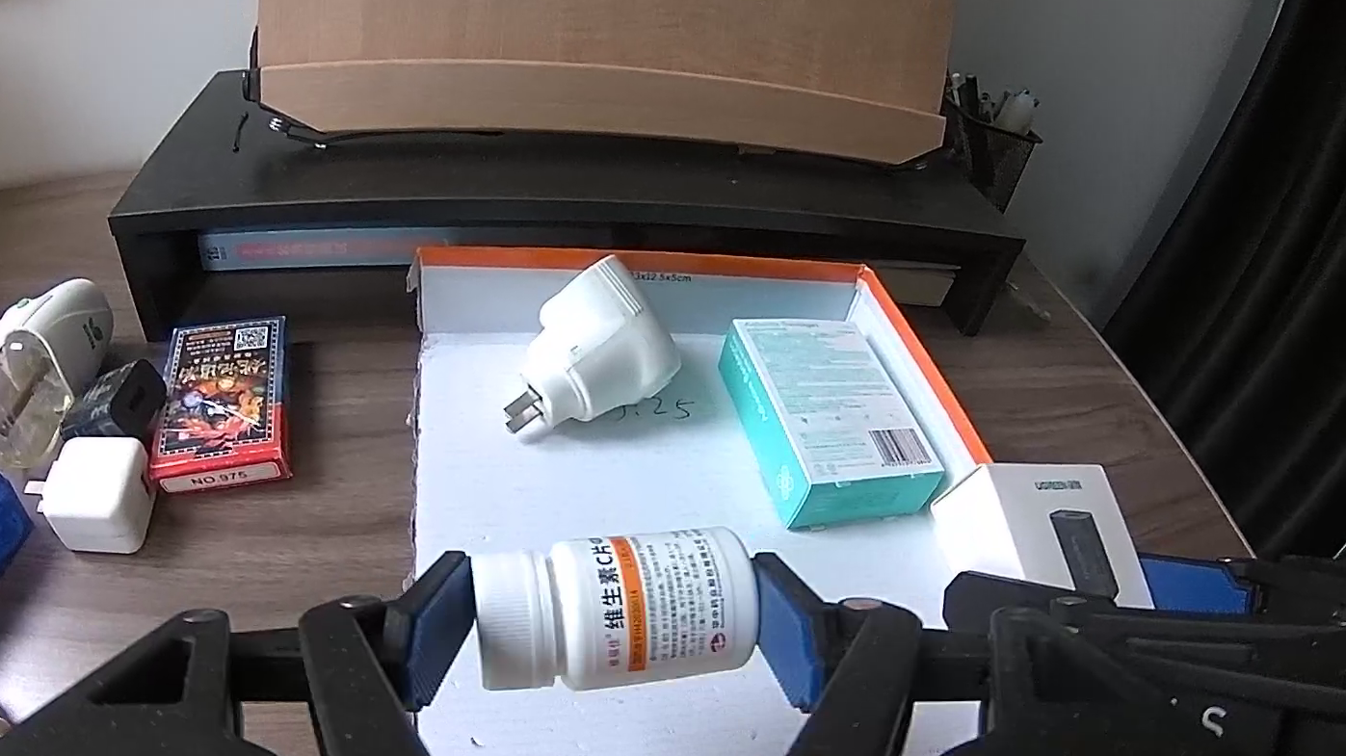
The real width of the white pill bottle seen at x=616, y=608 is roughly 2.9cm.
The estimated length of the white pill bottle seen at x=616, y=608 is 5.3cm.
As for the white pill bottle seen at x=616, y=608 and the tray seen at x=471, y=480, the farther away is the tray.
